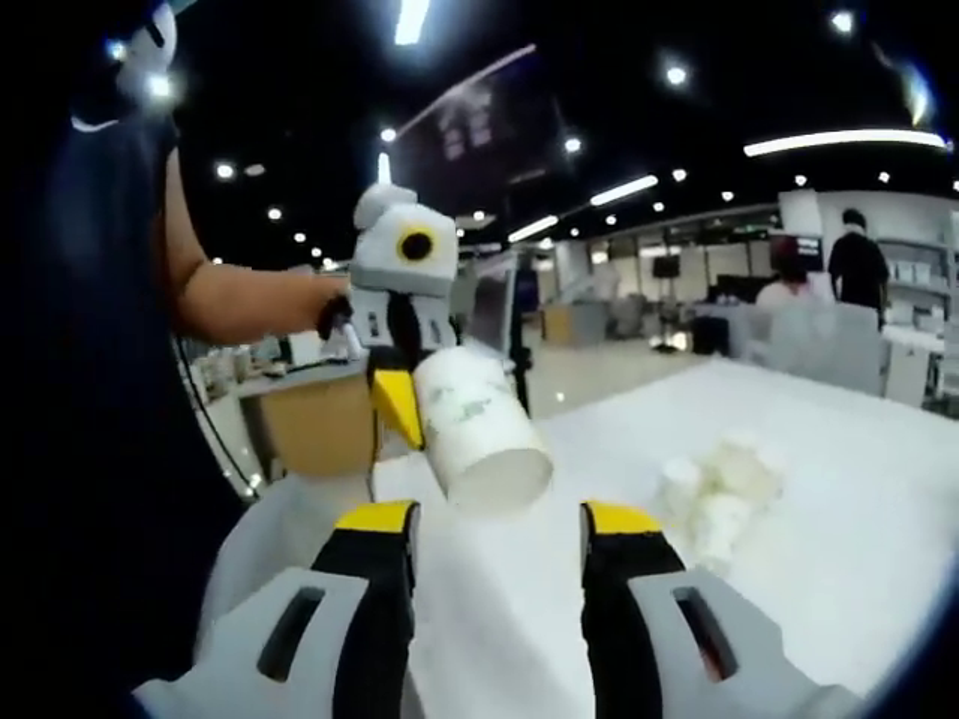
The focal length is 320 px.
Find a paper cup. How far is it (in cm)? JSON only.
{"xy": [490, 463], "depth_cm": 12.8}
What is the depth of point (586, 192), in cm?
455.2
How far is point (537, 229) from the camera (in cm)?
582.1
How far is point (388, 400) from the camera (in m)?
0.165
